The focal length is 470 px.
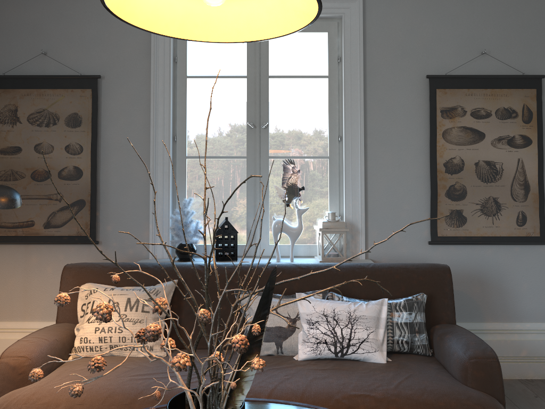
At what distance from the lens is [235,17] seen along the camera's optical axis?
129cm

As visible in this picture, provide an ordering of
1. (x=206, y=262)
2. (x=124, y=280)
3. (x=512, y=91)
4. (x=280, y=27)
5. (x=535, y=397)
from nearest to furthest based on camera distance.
(x=206, y=262) < (x=280, y=27) < (x=124, y=280) < (x=535, y=397) < (x=512, y=91)

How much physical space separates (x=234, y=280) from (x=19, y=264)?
1.65 m

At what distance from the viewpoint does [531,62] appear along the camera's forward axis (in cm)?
314

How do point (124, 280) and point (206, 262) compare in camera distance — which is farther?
point (124, 280)

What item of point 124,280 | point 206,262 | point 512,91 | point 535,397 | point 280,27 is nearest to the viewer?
point 206,262

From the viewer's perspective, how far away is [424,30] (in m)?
3.14

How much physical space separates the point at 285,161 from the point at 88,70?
1465 mm

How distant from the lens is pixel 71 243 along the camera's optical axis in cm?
318

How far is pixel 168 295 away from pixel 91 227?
101cm

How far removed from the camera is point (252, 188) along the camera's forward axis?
3.22 m

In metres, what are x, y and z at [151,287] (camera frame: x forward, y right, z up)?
(2.50, -0.64, -0.45)

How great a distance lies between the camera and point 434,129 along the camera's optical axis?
3104mm

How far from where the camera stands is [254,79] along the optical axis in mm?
3205

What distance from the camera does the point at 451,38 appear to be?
314cm

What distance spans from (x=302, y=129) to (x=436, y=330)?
1528 mm

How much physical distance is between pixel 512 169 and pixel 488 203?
0.88 feet

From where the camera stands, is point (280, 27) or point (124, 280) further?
point (124, 280)

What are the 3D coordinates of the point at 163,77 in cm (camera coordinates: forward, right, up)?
(317, -73, 83)

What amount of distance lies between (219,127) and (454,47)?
1.66m

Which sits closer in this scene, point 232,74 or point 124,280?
point 124,280

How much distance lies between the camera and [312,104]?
3203 mm

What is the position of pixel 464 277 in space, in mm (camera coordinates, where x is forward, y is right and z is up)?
(3160, 1285, -507)
